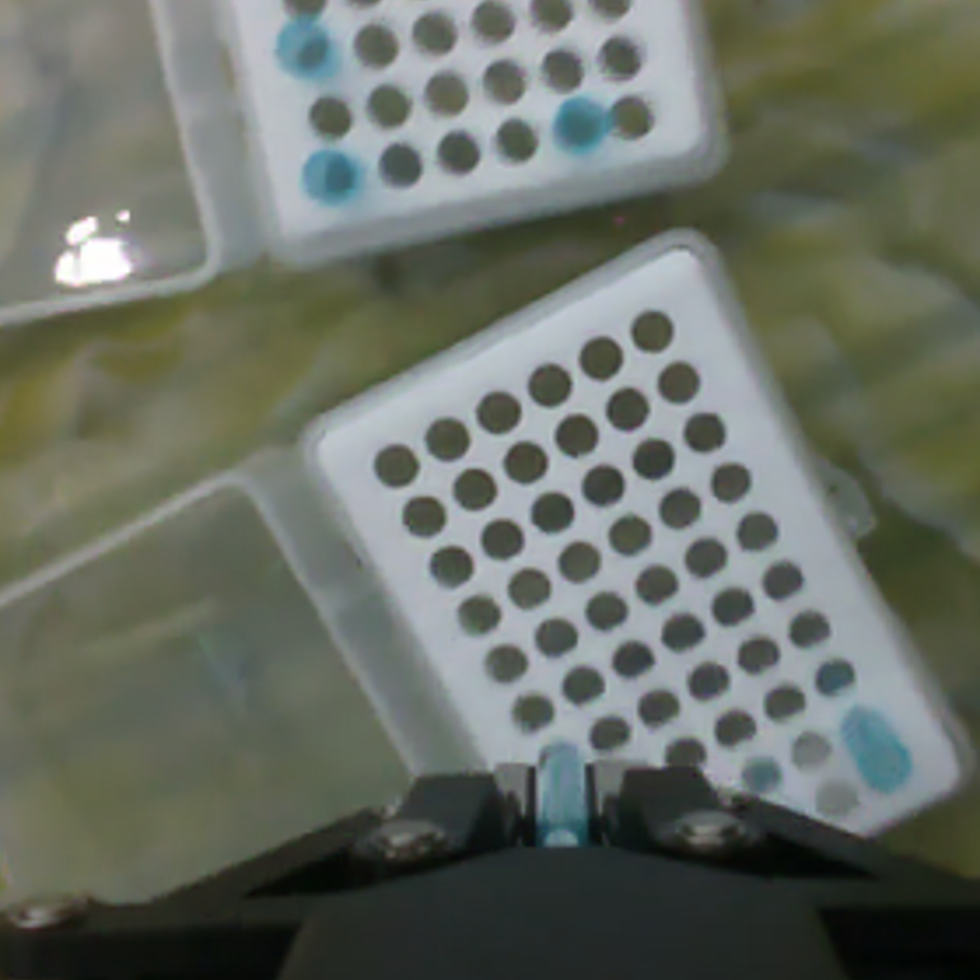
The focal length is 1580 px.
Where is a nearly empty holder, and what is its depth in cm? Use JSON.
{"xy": [631, 575], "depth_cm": 31.9}
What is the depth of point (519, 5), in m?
0.31
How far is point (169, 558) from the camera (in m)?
0.39
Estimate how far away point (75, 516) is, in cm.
38.6
